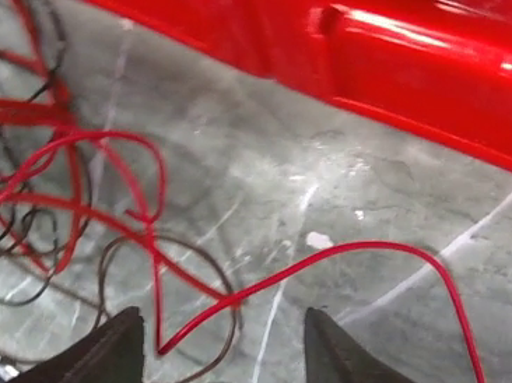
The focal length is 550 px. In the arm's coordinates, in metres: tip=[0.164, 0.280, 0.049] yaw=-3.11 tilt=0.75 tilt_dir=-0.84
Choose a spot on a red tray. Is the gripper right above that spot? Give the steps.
Red tray: at (501, 38)
Spot straight below the gripper: (280, 281)
Offset right in the image ≈ 0.061 m
Offset up in the image ≈ 0.070 m
Image right, in the arm's axes = (cos(yaw), sin(yaw)) = (cos(-3.11), sin(-3.11)) = (-1.000, -0.032)
Image up, in the arm's axes = (-sin(yaw), cos(yaw)) = (0.032, -1.000)
Move = offset right · image right + offset up · image up = 0.061 · (-1.000, -0.032) + 0.070 · (0.032, -1.000) = (-0.059, -0.072) m
Target = tip + move = (0.164, 0.280) + (-0.059, -0.072) = (0.105, 0.208) m
Distance to move = √((-0.059)² + (-0.072)²) = 0.093 m
Lined up (within 0.02 m)? 0.093 ≥ 0.02, so no
